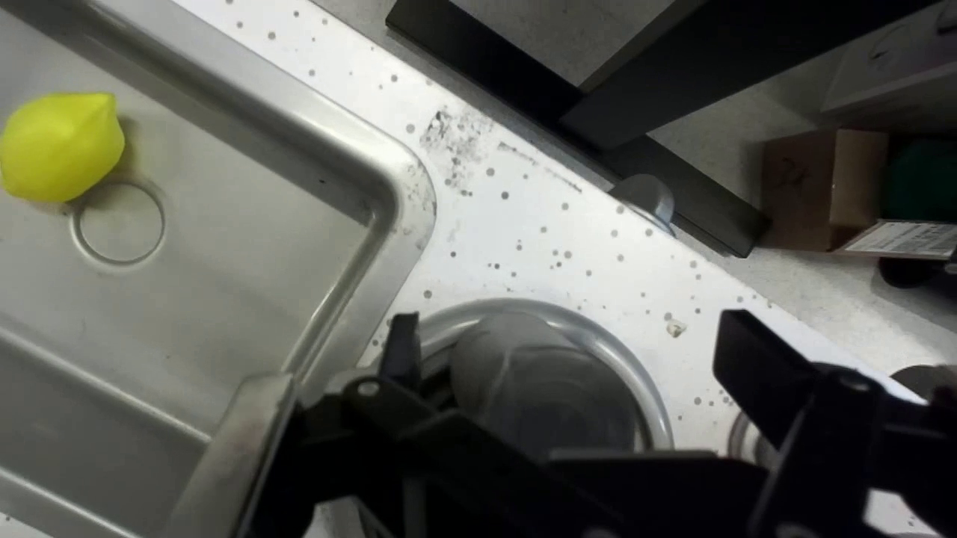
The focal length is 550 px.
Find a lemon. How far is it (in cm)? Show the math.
Pixel: (61, 139)
Opposite edges: (61, 93), (63, 201)
Size in the image = √((63 − 61)² + (201 − 93)²) = 108 px
Physical size ≈ 4.7 cm
Distance = focal length × physical size / size in the image = 550 × 4.7 / 108 = 23.9 cm
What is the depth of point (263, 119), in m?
0.243
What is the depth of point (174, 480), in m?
0.240
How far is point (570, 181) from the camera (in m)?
0.225
